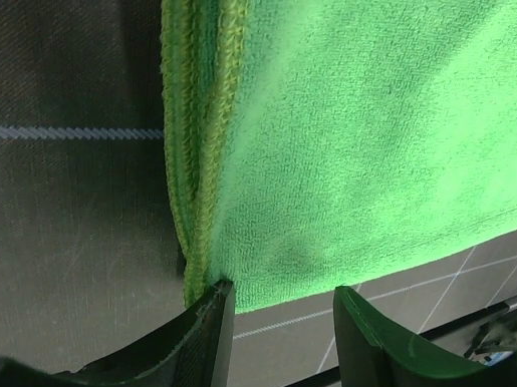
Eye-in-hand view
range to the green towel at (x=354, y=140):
14 centimetres.
